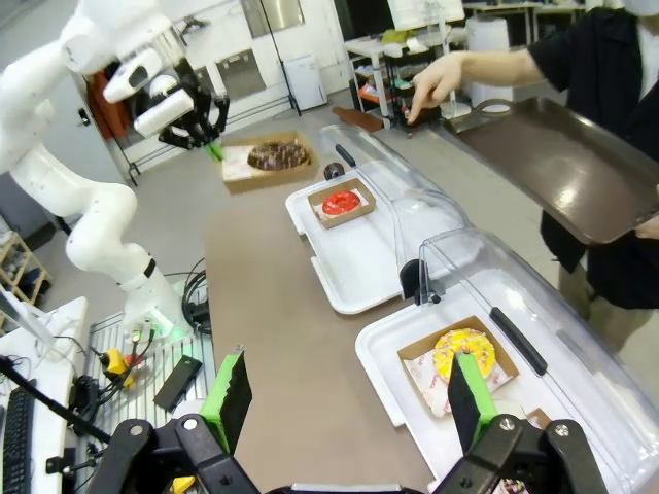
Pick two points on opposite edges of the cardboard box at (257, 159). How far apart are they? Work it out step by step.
Physical size ~ 14.1 cm
Endpoints: (221, 167), (314, 149)
Size in pixels = sqrt((314 - 221)**2 + (167 - 149)**2) = 95 px
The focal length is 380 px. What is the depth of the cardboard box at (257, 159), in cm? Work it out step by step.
Depth = focal length * physical size / size in pixels = 380 * 14.1 / 95 = 56.4 cm
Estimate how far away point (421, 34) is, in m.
2.77
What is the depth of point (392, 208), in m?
0.86
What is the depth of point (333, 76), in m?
3.96
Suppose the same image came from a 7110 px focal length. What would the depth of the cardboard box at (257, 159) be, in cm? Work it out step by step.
Depth = focal length * physical size / size in pixels = 7110 * 14.1 / 95 = 1055.3 cm
